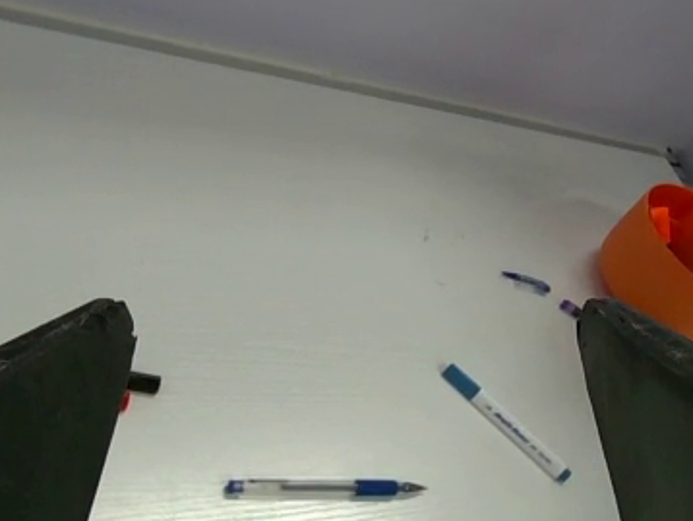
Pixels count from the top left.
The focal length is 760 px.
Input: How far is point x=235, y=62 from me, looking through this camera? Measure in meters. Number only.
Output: 0.743
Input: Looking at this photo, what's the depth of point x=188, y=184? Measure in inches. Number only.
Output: 23.7
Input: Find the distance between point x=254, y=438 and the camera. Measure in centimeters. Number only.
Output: 48.8
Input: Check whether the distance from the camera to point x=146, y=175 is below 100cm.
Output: yes
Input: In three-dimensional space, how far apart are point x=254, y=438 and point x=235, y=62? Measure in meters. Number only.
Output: 0.402
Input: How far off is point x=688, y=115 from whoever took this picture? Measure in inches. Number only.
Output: 39.1
